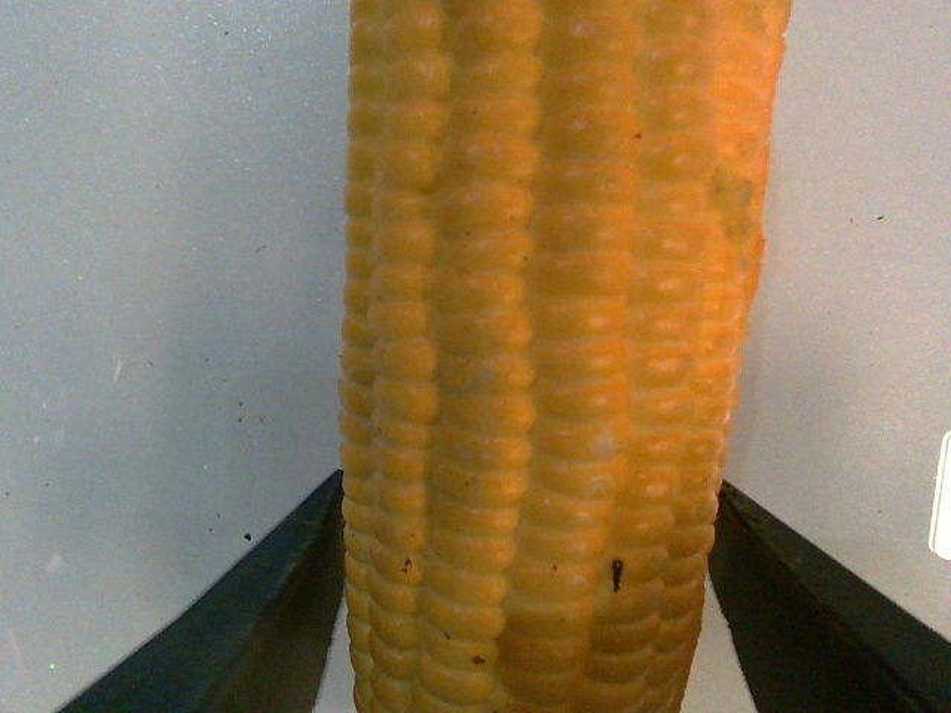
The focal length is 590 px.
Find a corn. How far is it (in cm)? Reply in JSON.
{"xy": [552, 358], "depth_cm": 5.6}
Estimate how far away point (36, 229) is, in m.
0.107
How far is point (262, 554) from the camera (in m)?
0.077
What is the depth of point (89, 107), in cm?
10.5
